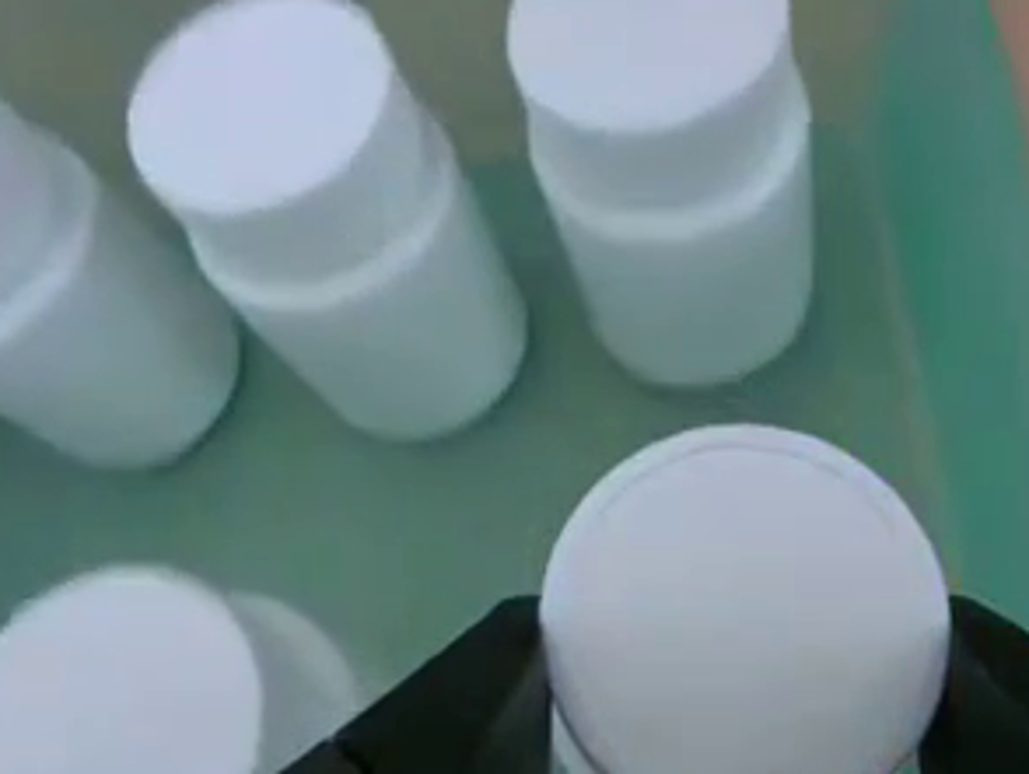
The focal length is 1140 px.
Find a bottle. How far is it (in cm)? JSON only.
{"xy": [288, 145], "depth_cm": 14.2}
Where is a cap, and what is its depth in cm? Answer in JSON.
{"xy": [747, 625], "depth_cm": 9.8}
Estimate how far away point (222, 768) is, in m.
0.12
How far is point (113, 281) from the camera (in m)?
0.17
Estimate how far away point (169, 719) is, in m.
0.12
